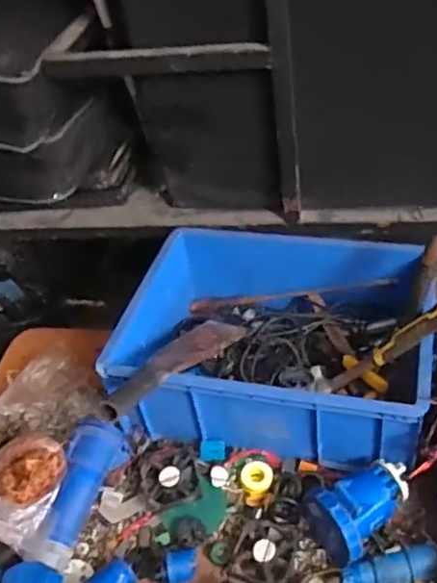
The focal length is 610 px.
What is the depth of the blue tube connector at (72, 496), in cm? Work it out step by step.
Opposite edges: (112, 423), (47, 566)
Actual size ≈ 22.4 cm
Size in pixels = √((112 − 47)² + (566 − 423)²) = 157 px
Distance from the camera = focal length × actual size / size in pixels = 610 × 22.4 / 157 = 87.0 cm
